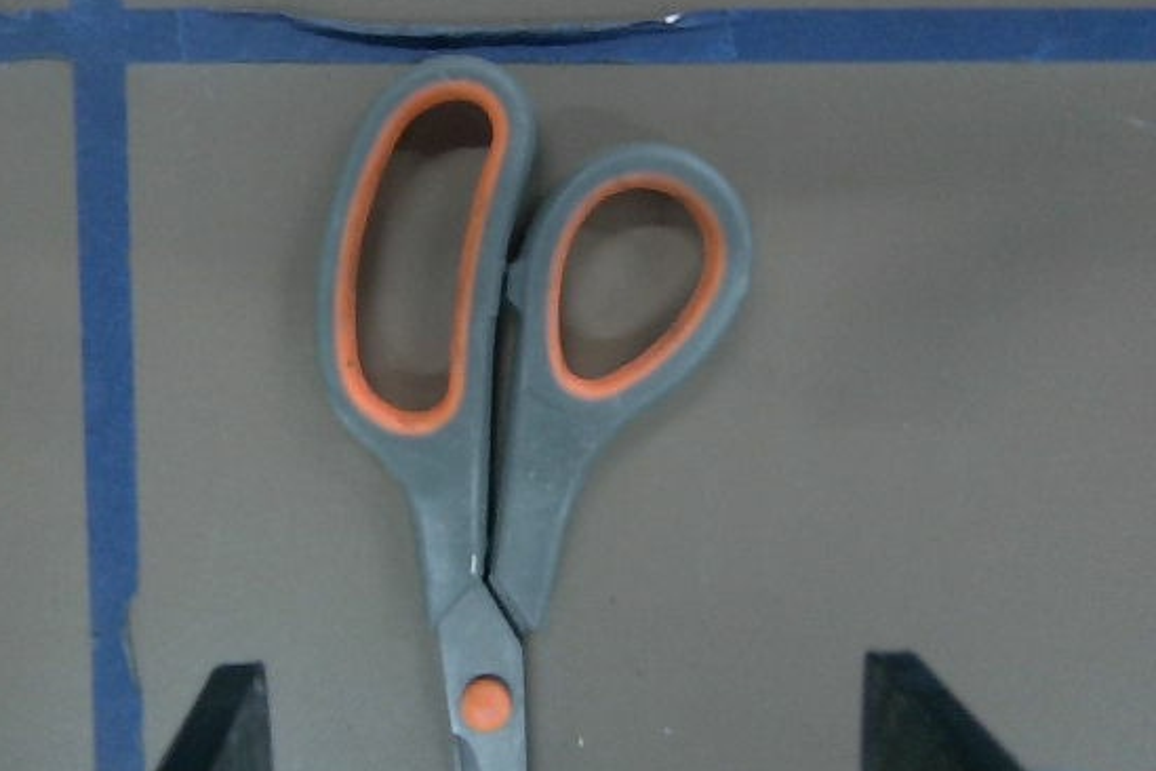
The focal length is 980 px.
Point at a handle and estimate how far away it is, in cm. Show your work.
Pixel: (432, 447)
Opposite edges: (318, 322), (492, 344)
Size in pixels = sqrt((492 - 318)^2 + (344 - 322)^2) = 175 px
Real size: about 3.3 cm
Distance = focal length * real size / size in pixels = 980 * 3.3 / 175 = 18.5 cm
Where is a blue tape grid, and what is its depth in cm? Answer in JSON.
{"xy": [106, 36], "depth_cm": 18.2}
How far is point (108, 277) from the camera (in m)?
0.187
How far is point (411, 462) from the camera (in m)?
0.181
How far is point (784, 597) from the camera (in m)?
0.195
